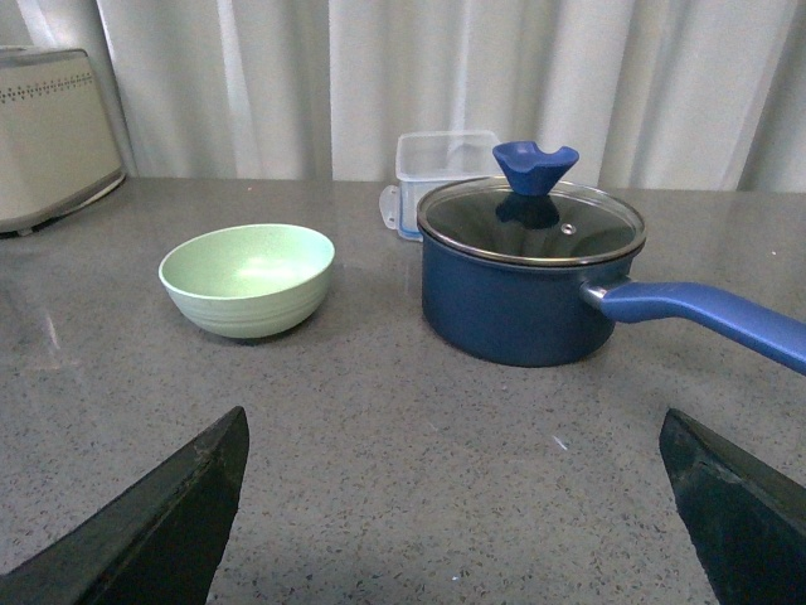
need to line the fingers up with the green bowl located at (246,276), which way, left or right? Left
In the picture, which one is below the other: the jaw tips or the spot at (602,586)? The spot at (602,586)
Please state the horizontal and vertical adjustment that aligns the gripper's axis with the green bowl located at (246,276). Left 14.9 cm / down 12.9 cm
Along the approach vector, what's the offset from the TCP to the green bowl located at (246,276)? Around 32.3 cm
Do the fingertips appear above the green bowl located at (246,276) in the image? No
